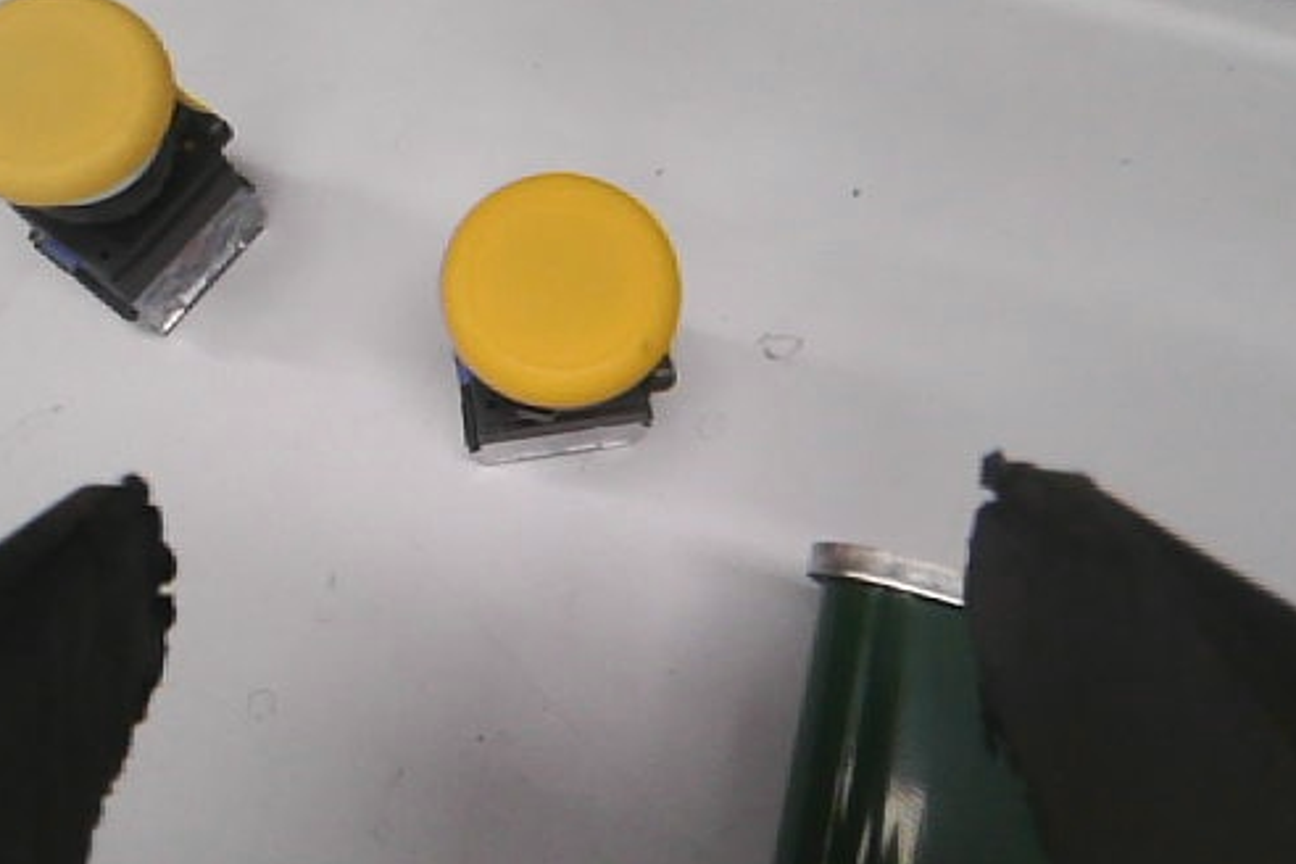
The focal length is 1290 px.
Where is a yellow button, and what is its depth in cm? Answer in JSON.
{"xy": [559, 272], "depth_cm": 20.3}
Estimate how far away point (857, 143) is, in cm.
29.1
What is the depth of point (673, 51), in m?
0.297
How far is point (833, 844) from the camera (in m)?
0.182
